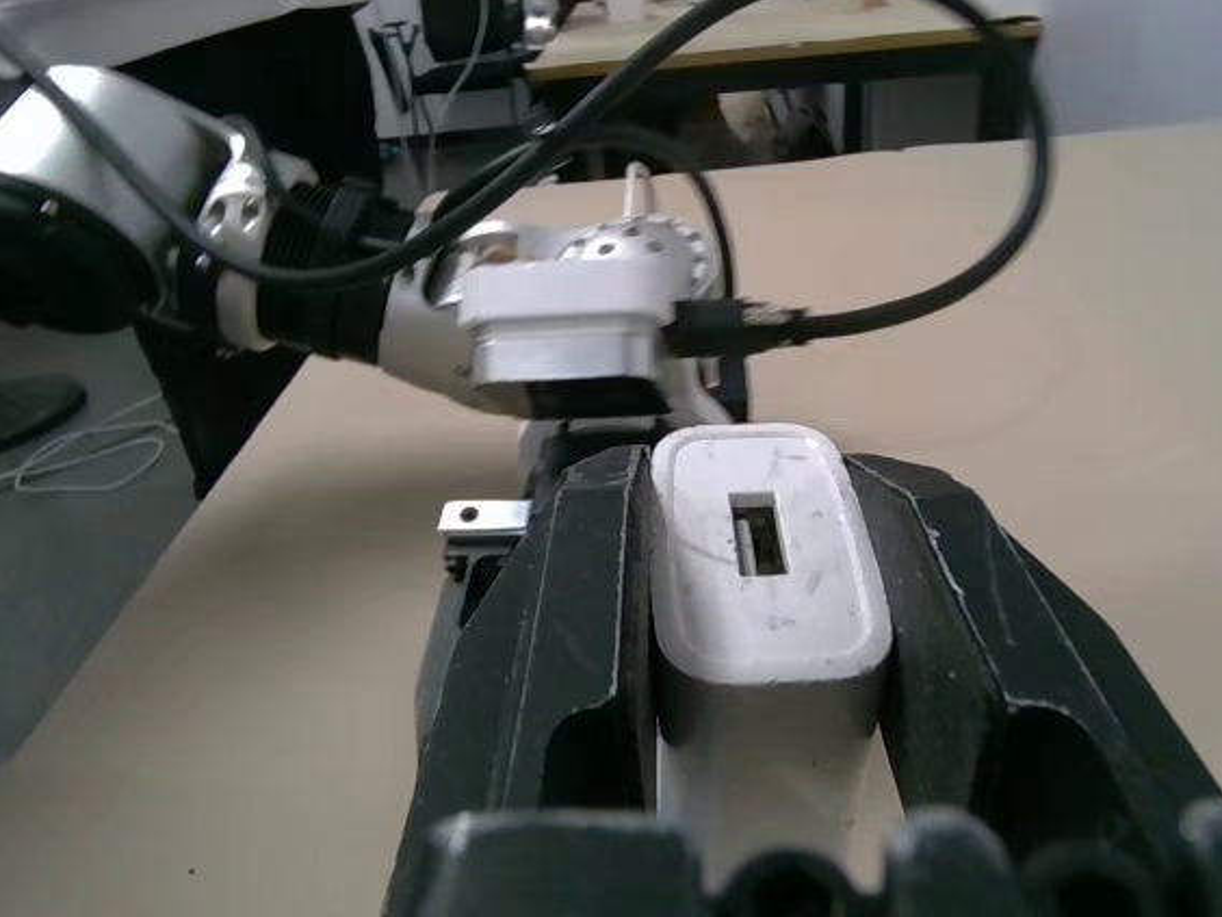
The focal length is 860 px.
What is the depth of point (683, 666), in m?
0.075
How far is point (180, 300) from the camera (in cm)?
26.6
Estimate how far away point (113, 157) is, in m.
0.238
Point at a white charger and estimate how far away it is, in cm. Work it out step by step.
Position in the image: (770, 608)
Opposite edges: (663, 658), (888, 651)
Apparent size = sqrt((888 - 663)^2 + (658 - 651)^2) = 225 px
Real size: about 2.0 cm
Distance = focal length * real size / apparent size = 860 * 2.0 / 225 = 7.6 cm
